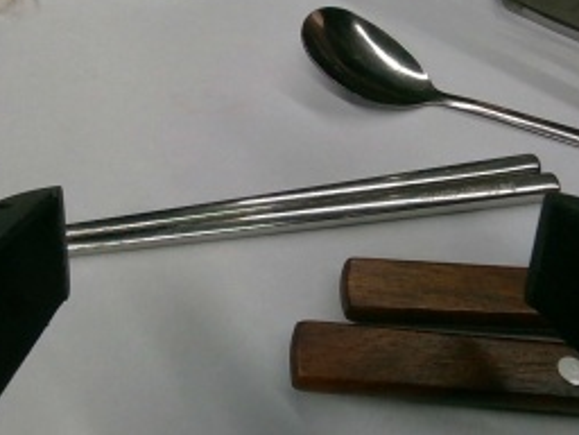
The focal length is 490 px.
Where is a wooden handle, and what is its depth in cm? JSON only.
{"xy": [460, 368], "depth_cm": 10.6}
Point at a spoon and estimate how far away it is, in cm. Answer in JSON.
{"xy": [358, 55], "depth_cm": 16.7}
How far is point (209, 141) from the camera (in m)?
0.171
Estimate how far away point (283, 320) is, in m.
0.129
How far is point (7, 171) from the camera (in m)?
0.177
